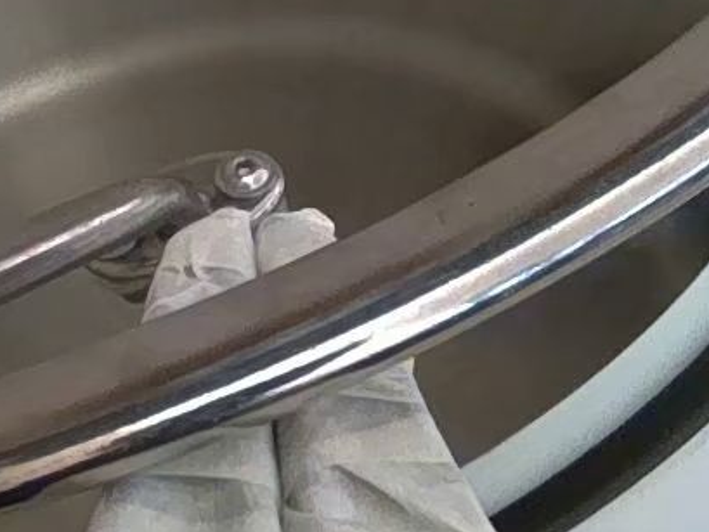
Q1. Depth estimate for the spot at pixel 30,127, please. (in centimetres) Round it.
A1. around 36 centimetres

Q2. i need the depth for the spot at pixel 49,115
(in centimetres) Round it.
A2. around 36 centimetres

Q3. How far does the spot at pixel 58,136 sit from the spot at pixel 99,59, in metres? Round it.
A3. around 0.03 metres

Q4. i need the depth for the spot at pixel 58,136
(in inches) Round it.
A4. around 14 inches

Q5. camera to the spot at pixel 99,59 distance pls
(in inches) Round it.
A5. around 14 inches

